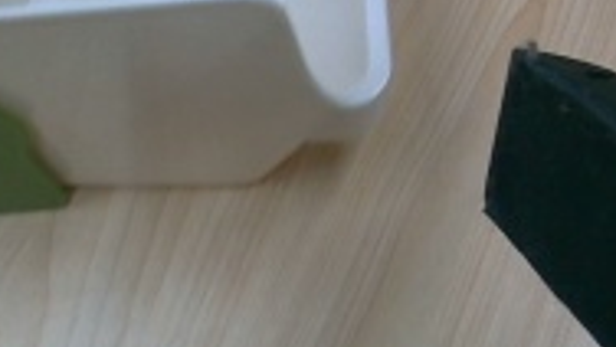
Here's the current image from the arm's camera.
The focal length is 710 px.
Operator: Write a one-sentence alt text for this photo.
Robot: A close-up of a wood-grain surface with a white plastic bin, a green object at the left edge and a dark angular shape at the right.
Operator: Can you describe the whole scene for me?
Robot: The view looks at a light wood-grain surface with a white plastic container at the upper left. Part of a green object shows at the left edge, and a dark, angular shape comes in from the right. The picture is somewhat blurry, and only parts of these things are in view.
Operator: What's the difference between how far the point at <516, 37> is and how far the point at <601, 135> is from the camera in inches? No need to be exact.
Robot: 7 in.
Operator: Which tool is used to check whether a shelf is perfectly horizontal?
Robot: A spirit level
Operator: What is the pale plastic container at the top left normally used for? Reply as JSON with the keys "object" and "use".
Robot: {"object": "plastic bin", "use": "holding or storing small items"}
